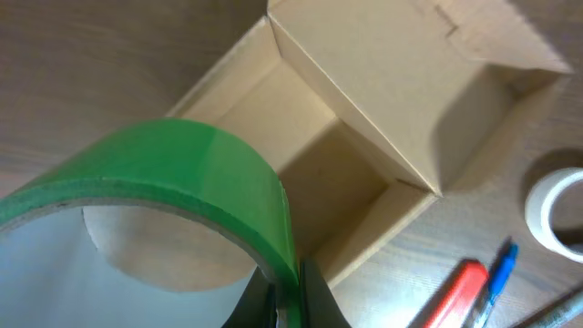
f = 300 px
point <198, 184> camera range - 70mm
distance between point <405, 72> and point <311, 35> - 82mm
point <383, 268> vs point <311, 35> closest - point <311, 35>
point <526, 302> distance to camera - 319mm
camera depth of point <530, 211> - 303mm
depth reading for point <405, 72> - 238mm
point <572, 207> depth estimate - 307mm
